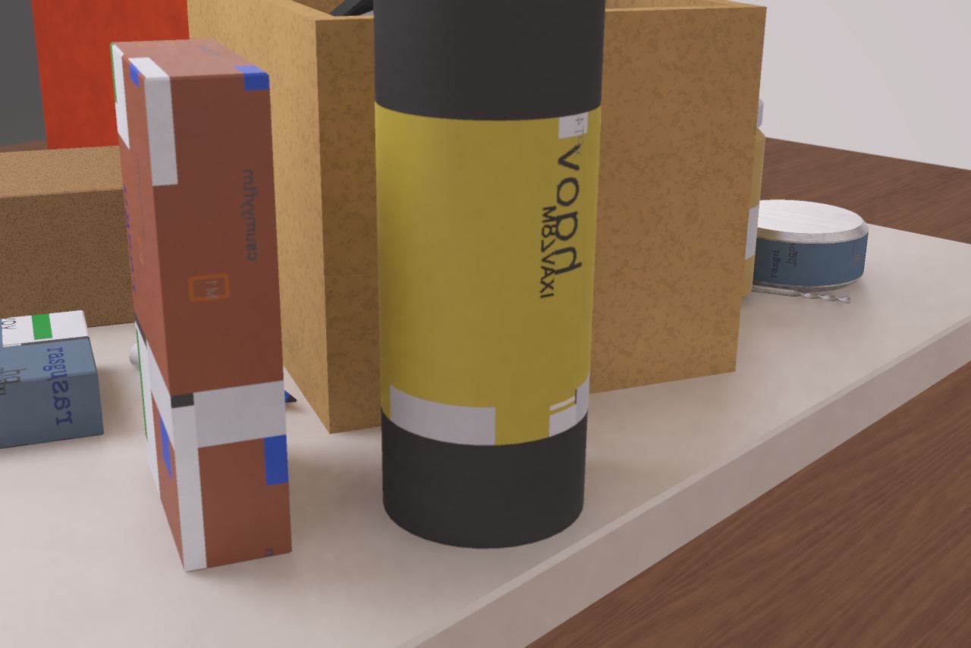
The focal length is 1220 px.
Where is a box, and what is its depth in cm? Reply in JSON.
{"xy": [205, 294], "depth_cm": 38.2}
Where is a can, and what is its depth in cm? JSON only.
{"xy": [809, 246], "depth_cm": 68.9}
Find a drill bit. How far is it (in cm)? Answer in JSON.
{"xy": [797, 294], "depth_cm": 69.2}
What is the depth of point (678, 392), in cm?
56.1
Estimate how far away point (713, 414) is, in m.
0.54
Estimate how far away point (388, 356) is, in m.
0.42
